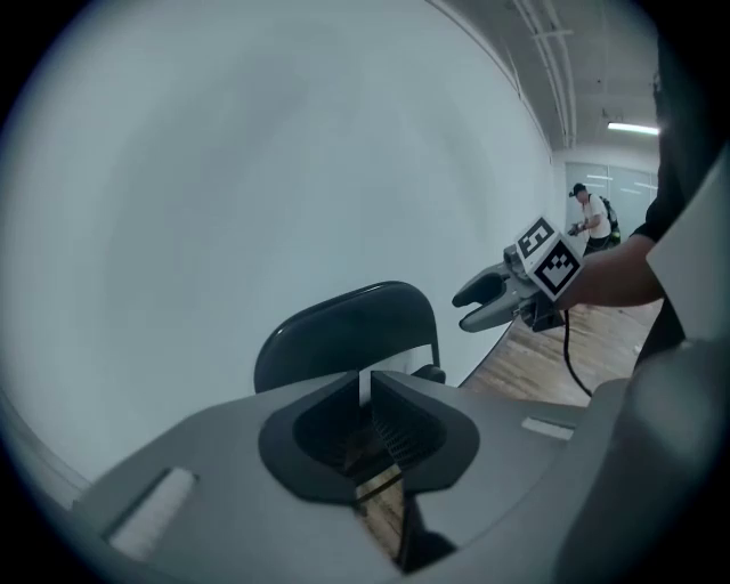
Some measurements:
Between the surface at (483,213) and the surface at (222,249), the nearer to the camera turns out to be the surface at (222,249).
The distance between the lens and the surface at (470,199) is 48.2cm.
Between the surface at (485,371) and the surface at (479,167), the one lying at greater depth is the surface at (485,371).
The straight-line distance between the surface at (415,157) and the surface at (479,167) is 35.0cm.
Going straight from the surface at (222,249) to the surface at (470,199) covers 67.4cm.
